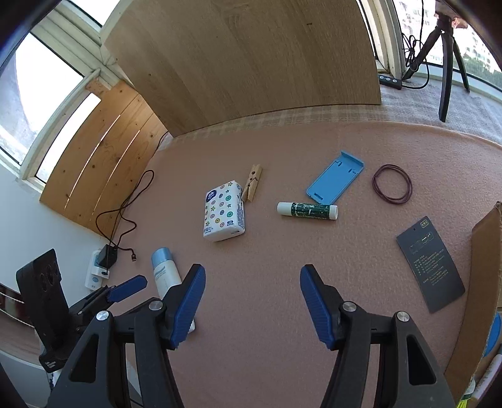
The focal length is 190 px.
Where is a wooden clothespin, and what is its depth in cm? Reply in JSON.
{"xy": [252, 183], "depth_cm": 27.1}
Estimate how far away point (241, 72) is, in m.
0.29
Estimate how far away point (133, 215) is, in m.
0.46
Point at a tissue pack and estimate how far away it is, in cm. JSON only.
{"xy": [224, 215], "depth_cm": 24.8}
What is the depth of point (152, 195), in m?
0.44
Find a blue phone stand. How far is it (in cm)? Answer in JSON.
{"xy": [336, 181], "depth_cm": 21.7}
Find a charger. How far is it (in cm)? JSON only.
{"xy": [103, 263], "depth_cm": 40.6}
